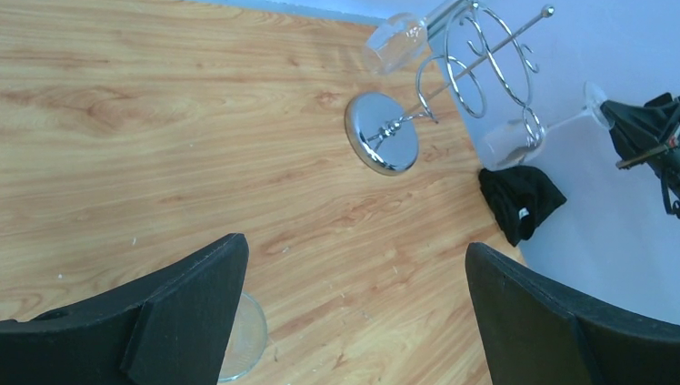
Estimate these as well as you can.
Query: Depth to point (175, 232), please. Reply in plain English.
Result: About 0.413 m from the camera.
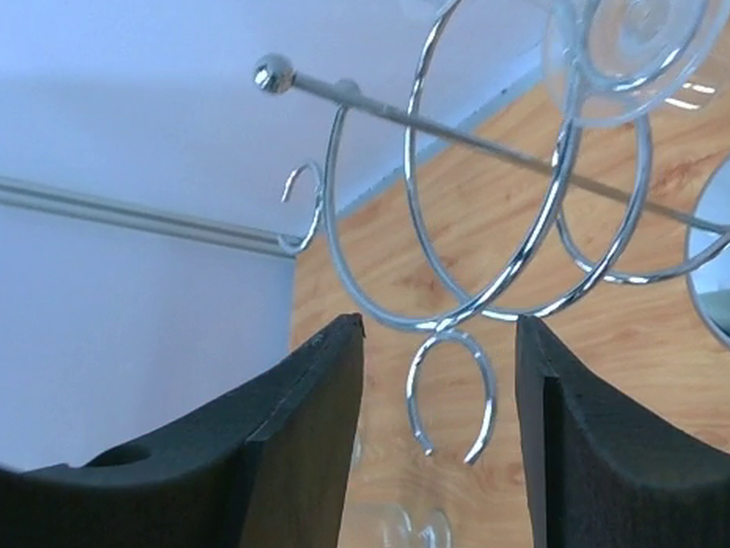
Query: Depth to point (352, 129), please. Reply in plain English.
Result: About 0.776 m from the camera.
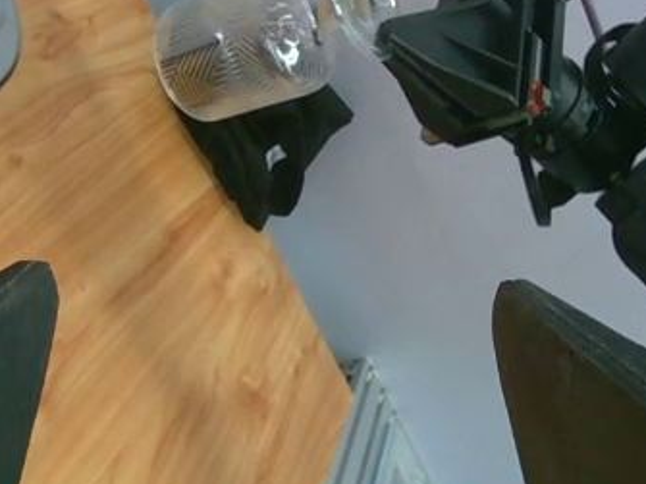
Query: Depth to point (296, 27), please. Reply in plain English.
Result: About 0.397 m from the camera.
